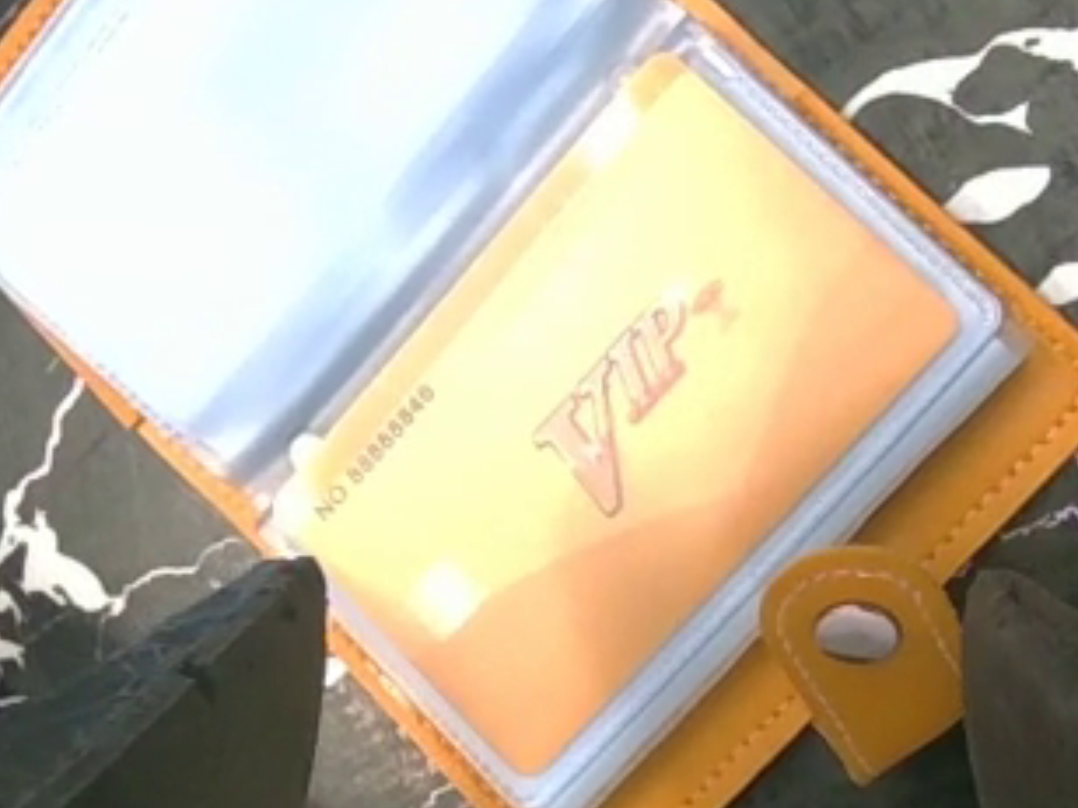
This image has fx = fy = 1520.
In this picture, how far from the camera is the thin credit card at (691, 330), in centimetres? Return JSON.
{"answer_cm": 19.8}
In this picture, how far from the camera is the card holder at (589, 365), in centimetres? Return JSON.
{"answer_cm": 20.2}
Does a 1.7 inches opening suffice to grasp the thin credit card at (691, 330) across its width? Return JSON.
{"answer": false}
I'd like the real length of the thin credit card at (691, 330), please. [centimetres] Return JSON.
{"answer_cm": 8.7}
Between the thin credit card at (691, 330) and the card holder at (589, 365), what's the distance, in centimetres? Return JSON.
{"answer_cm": 1.5}
